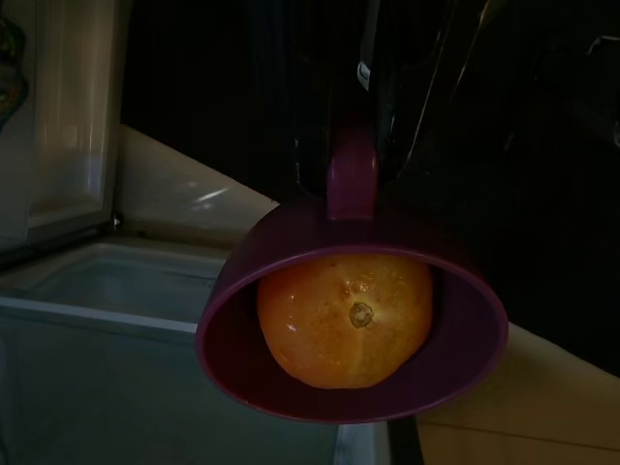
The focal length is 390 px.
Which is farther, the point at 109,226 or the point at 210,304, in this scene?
the point at 109,226

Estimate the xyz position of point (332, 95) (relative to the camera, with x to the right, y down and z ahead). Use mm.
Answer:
(4, -23, 68)

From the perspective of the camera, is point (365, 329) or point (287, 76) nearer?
point (287, 76)

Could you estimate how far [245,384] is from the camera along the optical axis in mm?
130

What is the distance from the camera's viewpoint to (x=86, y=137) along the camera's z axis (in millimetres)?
716

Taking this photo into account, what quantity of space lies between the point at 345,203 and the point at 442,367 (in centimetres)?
7.7

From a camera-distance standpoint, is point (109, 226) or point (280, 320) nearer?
point (280, 320)

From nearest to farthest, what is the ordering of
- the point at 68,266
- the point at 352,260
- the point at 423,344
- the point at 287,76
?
1. the point at 287,76
2. the point at 352,260
3. the point at 423,344
4. the point at 68,266

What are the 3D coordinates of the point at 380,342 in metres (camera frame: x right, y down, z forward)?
(0.020, 0.033, 0.114)

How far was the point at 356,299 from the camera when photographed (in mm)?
106

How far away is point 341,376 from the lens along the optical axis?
0.391 ft

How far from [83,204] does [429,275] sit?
72.6 centimetres

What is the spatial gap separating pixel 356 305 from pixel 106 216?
28.72 inches

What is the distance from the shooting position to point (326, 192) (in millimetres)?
88

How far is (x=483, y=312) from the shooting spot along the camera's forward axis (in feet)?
0.384

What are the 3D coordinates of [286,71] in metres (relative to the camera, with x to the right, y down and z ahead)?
(-0.004, -0.025, 0.064)

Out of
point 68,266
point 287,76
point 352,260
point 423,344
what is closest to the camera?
point 287,76

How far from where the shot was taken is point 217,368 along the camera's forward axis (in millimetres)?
123

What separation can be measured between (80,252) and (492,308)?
69.6 cm

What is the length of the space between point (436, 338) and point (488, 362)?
2.0cm

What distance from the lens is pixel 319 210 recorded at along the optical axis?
0.097m

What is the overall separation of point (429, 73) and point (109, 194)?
764 millimetres

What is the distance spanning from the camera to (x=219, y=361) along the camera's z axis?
0.125 metres
